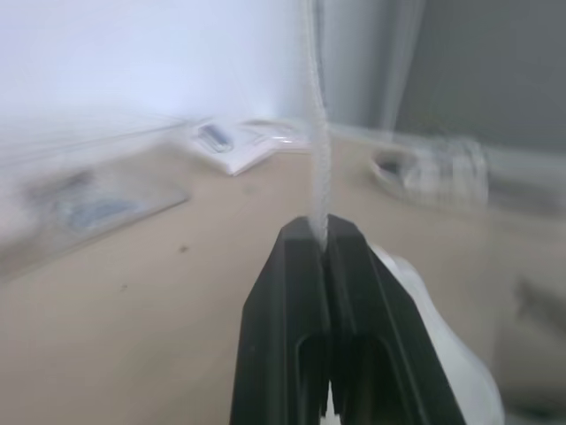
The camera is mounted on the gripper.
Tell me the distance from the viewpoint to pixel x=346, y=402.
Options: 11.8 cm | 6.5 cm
6.5 cm
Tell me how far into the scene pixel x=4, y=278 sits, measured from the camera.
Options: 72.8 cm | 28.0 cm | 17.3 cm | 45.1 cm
28.0 cm
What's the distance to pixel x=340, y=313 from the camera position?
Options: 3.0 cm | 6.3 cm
6.3 cm
